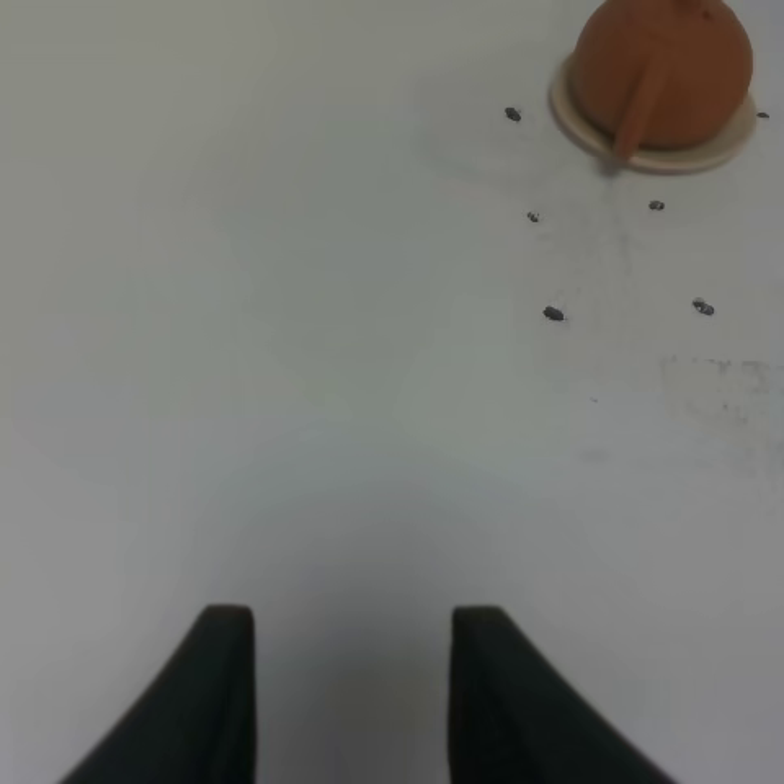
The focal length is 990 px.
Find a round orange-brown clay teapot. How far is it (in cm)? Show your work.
Pixel: (660, 66)
Opposite edges: (570, 80), (750, 80)
Span in pixels = 750 - 570 = 180 px
True span: about 8.7 cm
Distance = focal length * true span / span in pixels = 990 * 8.7 / 180 = 47.9 cm
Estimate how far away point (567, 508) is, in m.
0.395
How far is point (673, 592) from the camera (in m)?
0.375
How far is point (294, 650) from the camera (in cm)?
35.8
